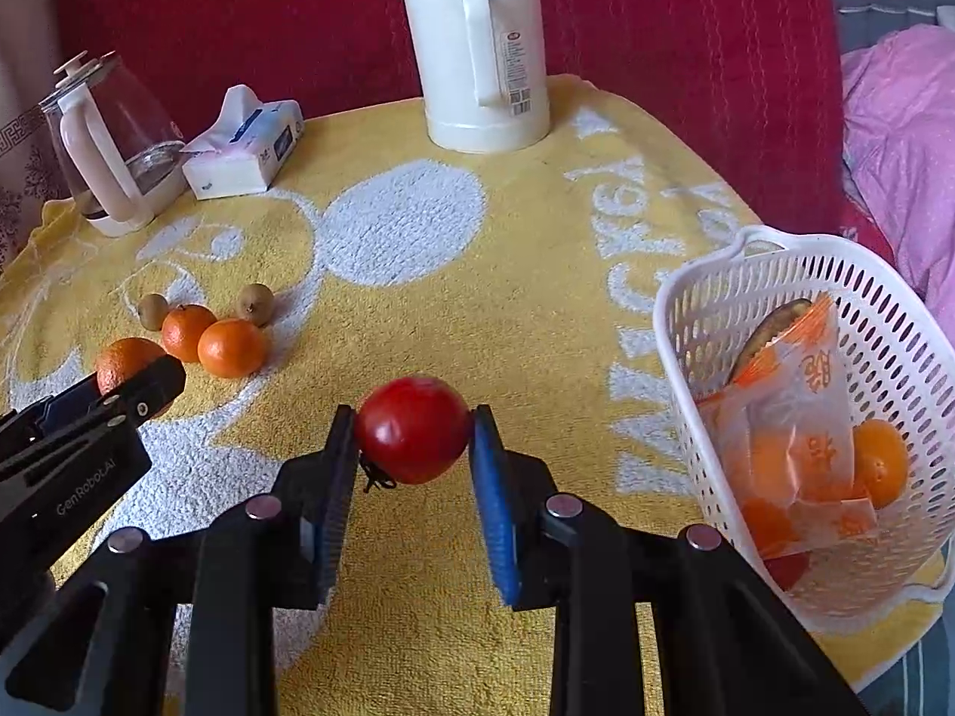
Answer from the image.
Input: How wide is the red tomato at pixel column 412, row 427, so I know how far to open the claw? Tell me briefly.
Output: 2.7 cm or so.
